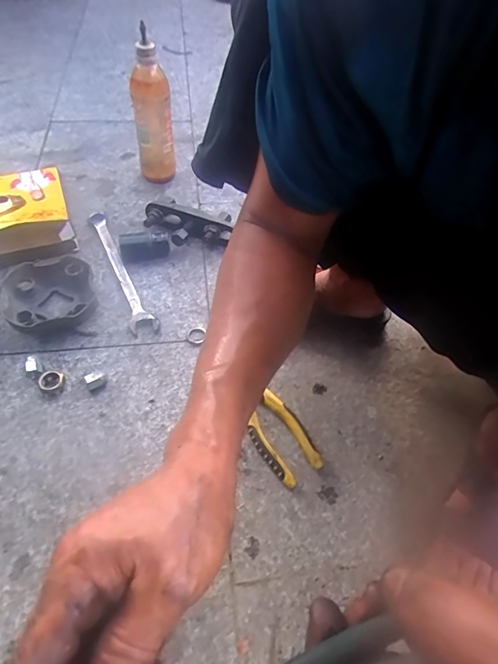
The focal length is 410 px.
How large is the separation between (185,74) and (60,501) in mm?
962

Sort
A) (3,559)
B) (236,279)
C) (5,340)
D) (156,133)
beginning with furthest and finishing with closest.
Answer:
(156,133) → (5,340) → (3,559) → (236,279)

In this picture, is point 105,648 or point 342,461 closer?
point 105,648

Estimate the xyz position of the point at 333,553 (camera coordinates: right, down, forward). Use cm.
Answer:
(8.9, 23.2, 43.4)

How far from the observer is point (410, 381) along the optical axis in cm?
56.6

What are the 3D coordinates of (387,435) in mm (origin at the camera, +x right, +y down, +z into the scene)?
(174, 130, 518)

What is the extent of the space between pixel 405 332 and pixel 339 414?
0.178m

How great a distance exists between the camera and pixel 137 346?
1.859 ft

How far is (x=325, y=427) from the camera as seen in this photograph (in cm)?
51.5

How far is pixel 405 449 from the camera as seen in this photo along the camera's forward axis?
0.508 metres

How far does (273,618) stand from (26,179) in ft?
2.352

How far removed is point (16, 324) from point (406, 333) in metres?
0.538

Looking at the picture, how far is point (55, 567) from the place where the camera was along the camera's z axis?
0.173 m

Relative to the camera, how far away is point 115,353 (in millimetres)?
557

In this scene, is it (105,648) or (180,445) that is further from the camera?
(180,445)

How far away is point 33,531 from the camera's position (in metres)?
0.425

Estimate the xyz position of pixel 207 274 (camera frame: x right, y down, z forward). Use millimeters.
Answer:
(-66, -91, 651)

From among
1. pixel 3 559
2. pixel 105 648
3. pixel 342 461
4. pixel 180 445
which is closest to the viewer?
pixel 105 648

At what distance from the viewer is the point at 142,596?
176 millimetres

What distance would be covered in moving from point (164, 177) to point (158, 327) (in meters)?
0.330

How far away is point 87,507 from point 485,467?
42.8cm

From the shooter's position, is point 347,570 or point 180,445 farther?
point 347,570

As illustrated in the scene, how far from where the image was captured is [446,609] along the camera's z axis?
0.148 meters
